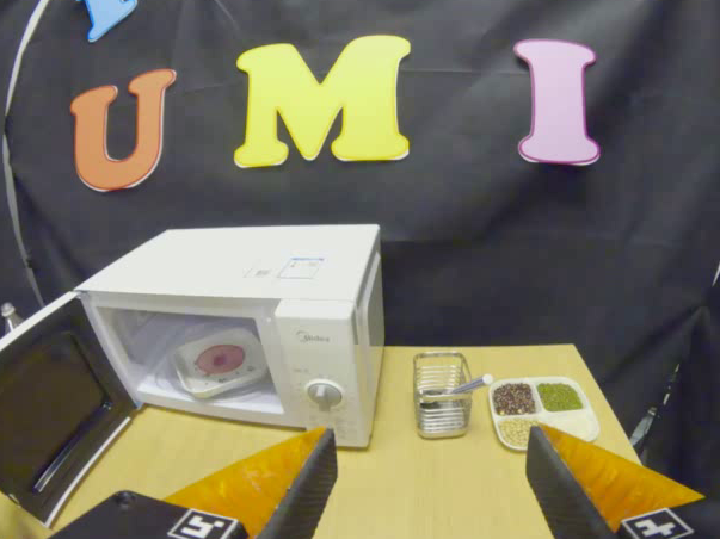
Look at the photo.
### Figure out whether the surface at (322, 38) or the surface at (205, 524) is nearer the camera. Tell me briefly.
The surface at (205, 524), I think.

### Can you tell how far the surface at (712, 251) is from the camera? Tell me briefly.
That's 615 millimetres.

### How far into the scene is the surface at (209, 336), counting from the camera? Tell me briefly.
I'd say 629 millimetres.

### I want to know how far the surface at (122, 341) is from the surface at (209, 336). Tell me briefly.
Looks like 162 millimetres.

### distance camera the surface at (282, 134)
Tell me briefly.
It's 709 millimetres away.

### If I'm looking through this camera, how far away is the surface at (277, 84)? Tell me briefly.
The surface at (277, 84) sits about 668 millimetres away.

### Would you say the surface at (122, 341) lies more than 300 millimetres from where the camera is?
yes

